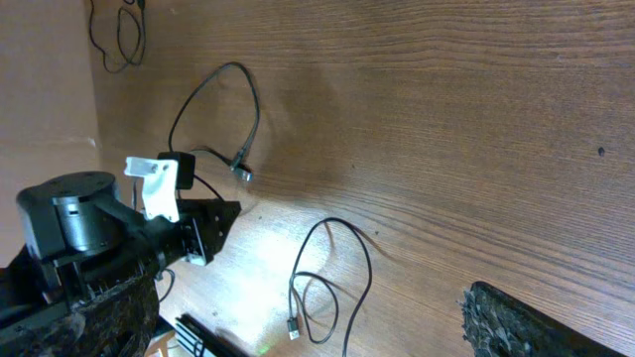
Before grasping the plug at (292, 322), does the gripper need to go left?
yep
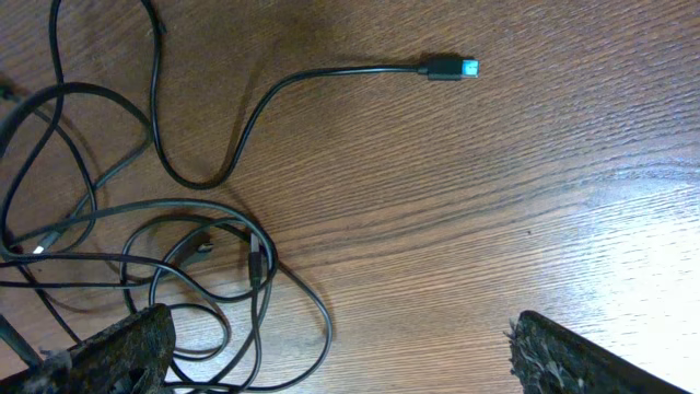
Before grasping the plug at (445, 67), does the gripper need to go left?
nope
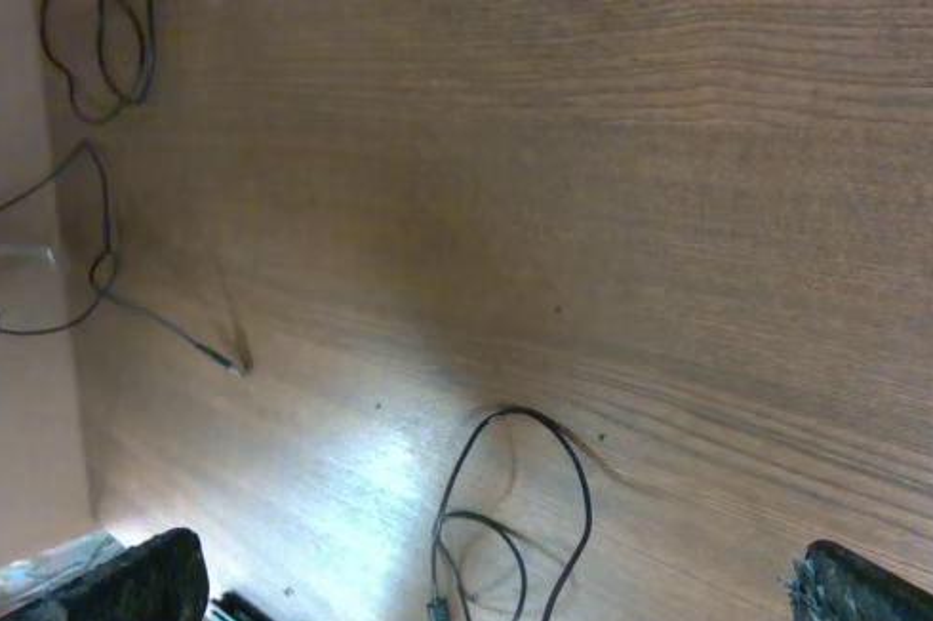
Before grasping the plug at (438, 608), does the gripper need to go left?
yep
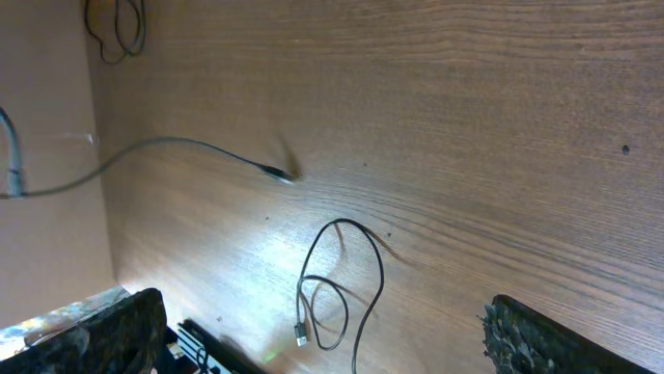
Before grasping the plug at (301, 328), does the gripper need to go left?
yep
